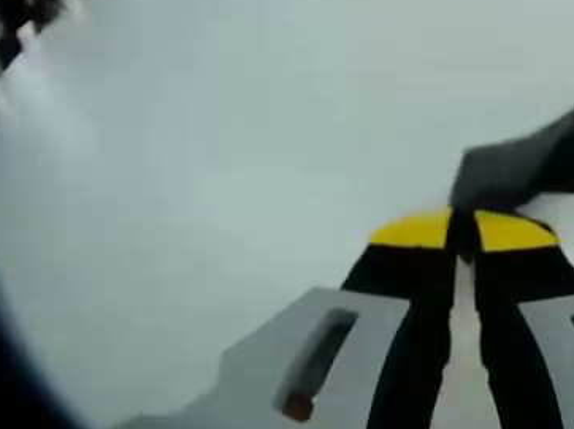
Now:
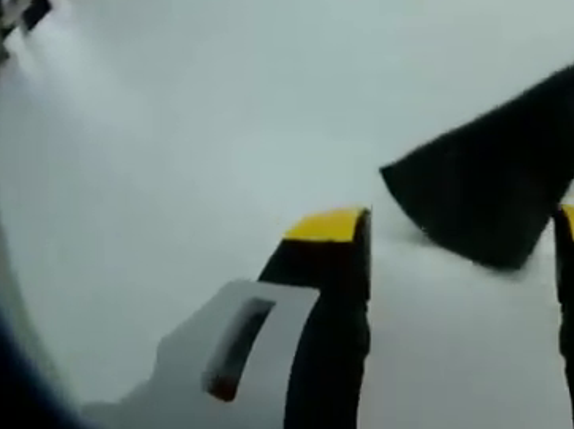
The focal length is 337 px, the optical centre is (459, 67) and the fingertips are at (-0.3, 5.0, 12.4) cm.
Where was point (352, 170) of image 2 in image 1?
[330, 209]
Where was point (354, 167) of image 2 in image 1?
[331, 206]
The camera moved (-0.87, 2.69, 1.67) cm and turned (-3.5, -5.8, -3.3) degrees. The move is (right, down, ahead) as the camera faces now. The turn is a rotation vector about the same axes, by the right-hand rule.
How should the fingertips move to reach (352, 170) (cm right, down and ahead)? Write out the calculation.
Same point in image 1: (330, 209)
Lens distortion: too large to triangulate
Estimated depth ≈ 15.9 cm
Right of the camera ≈ -5.4 cm
Down from the camera ≈ 5.2 cm
Offset = (right, down, depth) − fingertips = (-5.4, 5.2, 15.9) − (-0.3, 5.0, 12.4) = (-5.1, 0.2, 3.5) cm
Between the fingers? no
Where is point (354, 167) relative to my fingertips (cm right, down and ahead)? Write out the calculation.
Same point in image 1: (331, 206)
Lens distortion: too large to triangulate
Estimated depth ≈ 16.0 cm
Right of the camera ≈ -5.3 cm
Down from the camera ≈ 5.1 cm
Offset = (right, down, depth) − fingertips = (-5.3, 5.1, 16.0) − (-0.3, 5.0, 12.4) = (-5.0, 0.1, 3.6) cm
Between the fingers? no
